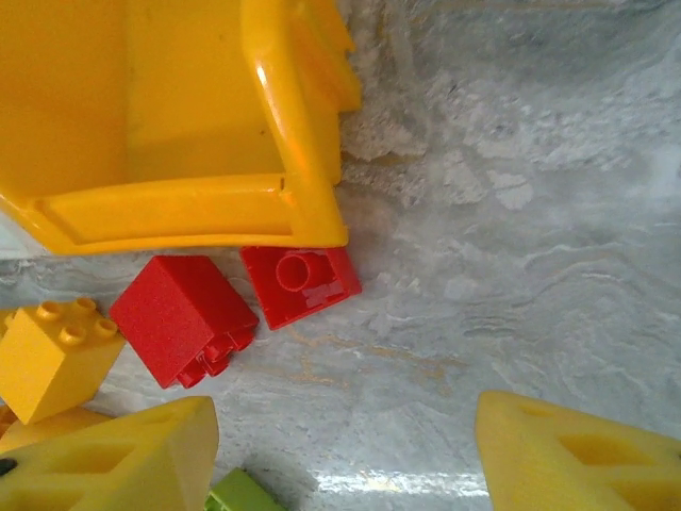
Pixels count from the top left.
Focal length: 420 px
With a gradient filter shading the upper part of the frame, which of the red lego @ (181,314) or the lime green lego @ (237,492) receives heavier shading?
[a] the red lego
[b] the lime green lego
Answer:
[a] the red lego
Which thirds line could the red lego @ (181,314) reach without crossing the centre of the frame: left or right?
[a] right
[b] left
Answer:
[b] left
